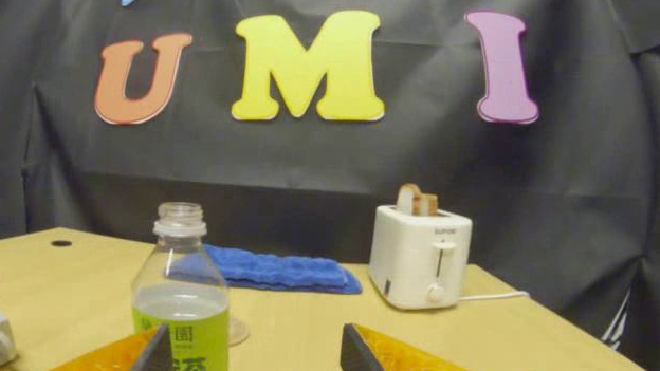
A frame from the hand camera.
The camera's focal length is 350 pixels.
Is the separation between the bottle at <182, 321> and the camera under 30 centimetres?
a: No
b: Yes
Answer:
b
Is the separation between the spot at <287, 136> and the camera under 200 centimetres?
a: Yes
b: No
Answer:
a
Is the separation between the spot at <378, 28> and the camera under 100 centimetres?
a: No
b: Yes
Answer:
b
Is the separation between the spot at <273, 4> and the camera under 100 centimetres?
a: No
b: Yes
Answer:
b
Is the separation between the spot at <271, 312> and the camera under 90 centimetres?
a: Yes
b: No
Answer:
a
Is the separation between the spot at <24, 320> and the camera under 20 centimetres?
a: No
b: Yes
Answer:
a
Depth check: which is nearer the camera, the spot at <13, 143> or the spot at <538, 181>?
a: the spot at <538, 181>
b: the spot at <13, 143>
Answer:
a
